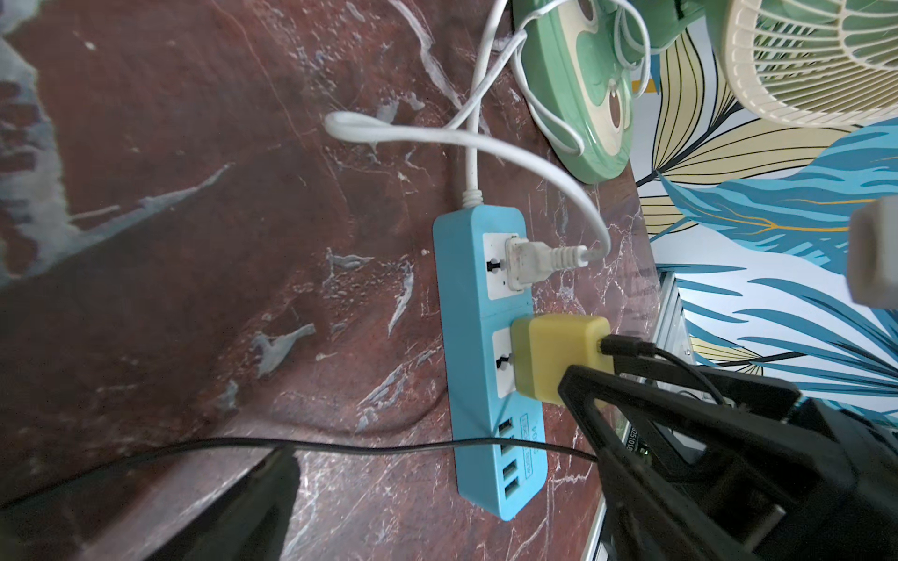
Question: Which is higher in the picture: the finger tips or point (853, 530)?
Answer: In the picture, the finger tips appear higher than point (853, 530).

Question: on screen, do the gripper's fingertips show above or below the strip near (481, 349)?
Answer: The gripper's fingertips appear below the strip near (481, 349) in the photo.

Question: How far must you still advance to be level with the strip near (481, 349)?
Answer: Close to 6.7 centimetres.

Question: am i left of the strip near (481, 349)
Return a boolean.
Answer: True

